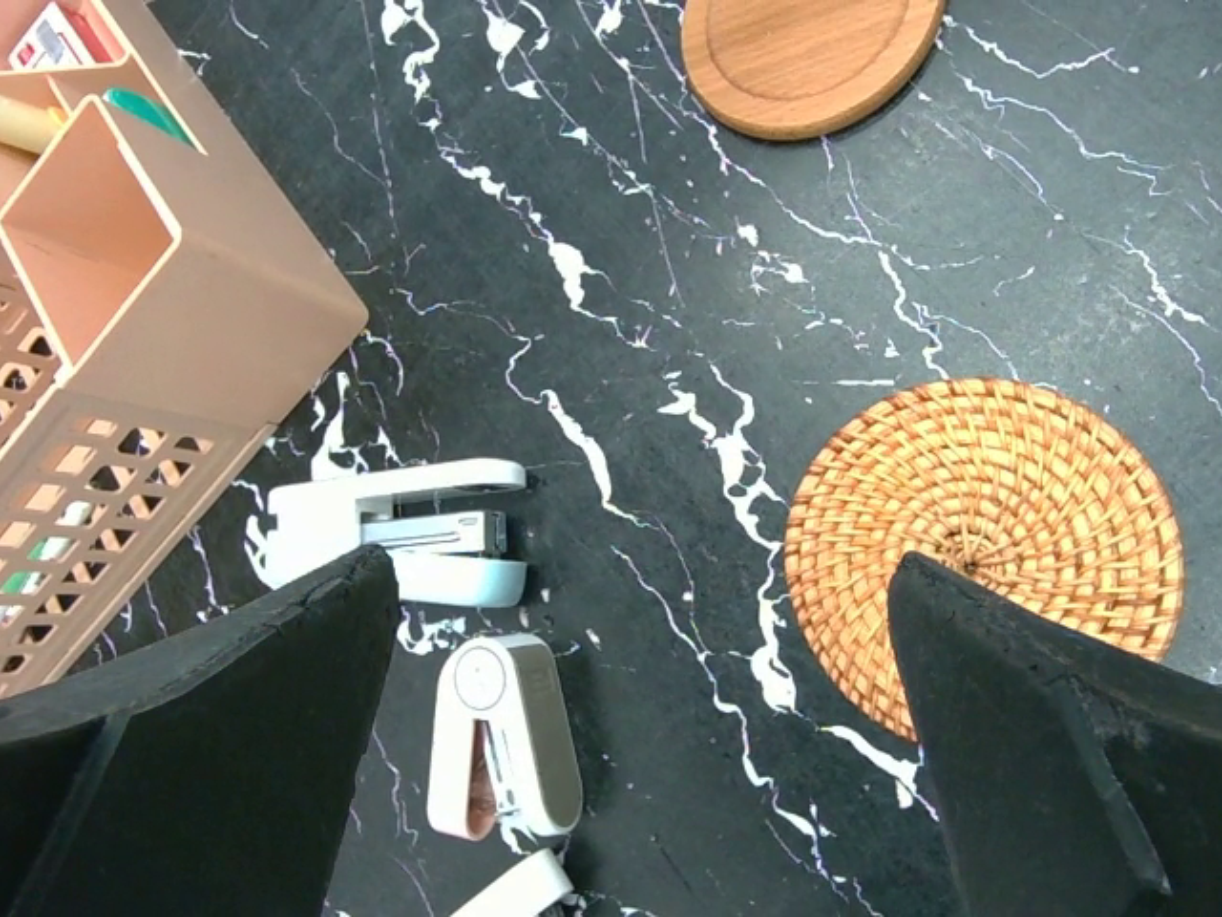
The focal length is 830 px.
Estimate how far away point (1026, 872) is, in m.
0.10
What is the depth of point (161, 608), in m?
0.36
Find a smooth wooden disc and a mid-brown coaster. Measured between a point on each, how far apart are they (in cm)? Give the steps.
Smooth wooden disc: pixel (800, 65), depth ≈ 27.4 cm
Mid-brown coaster: pixel (980, 476), depth ≈ 23.7 cm
Offset across the image ≈ 14.4 cm
Depth offset = 27.4 - 23.7 = 3.7 cm
Total distance = √(offset across the image² + depth offset²) = √(14.4² + 3.7²) = 14.9 cm
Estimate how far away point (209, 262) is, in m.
0.27
